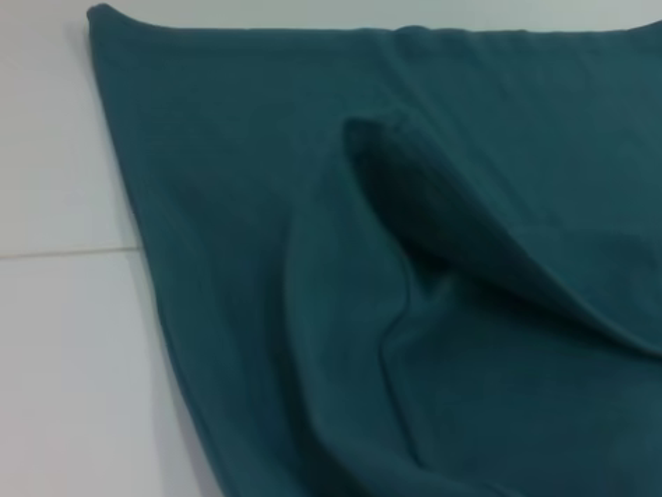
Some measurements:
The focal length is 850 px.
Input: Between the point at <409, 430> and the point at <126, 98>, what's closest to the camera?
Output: The point at <409, 430>.
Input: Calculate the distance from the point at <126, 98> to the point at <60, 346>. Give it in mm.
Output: About 161 mm.
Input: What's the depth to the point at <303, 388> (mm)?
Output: About 284 mm.
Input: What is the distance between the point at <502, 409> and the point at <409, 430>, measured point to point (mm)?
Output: About 37 mm.
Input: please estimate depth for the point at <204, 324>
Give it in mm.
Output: About 304 mm.
